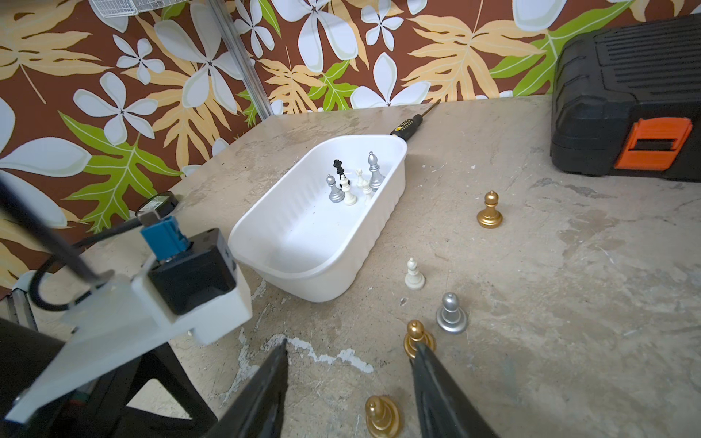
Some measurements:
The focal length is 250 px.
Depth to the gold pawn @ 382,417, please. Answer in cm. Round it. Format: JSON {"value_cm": 17}
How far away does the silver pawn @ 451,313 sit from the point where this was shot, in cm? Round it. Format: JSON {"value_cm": 21}
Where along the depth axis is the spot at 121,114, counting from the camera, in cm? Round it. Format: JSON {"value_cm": 58}
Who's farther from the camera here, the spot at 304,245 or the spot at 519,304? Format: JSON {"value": "spot at 304,245"}
